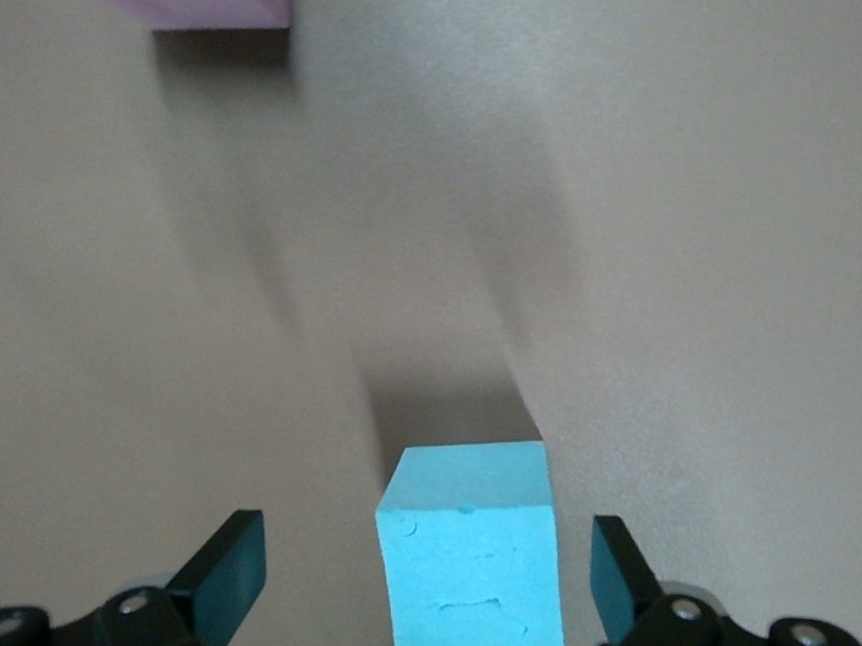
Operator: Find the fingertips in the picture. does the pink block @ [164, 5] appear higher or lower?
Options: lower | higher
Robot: higher
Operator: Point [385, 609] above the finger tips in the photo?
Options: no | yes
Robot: no
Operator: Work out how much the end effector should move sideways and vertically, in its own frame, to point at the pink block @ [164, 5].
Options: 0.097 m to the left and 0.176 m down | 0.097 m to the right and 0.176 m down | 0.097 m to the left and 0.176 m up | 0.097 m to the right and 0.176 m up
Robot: 0.097 m to the left and 0.176 m up
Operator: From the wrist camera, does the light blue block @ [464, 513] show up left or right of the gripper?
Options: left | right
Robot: right
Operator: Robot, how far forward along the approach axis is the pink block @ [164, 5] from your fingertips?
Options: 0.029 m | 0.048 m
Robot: 0.048 m
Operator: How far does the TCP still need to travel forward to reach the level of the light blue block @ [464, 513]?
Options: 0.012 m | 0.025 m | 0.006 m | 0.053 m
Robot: 0.025 m
